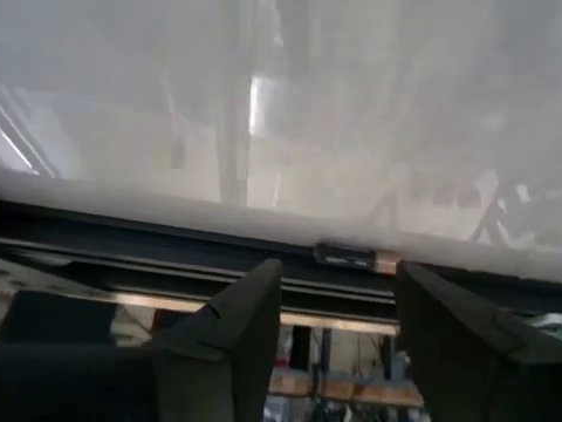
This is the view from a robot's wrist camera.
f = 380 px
- Okay, the spot at (554, 121) versus the spot at (64, 365): which one's closer to the camera?
= spot at (64, 365)
- Tell me whether the spot at (297, 174) is closer to the camera than the spot at (272, 257). True or false?
= true
- Depth reading at the spot at (314, 260)? (in millimeters) Digits only.
= 191
- camera to the spot at (224, 102) distance pls
(in millimeters) Digits only.
= 114
- The spot at (472, 176) — depth? (in millimeters) Digits only.
= 130
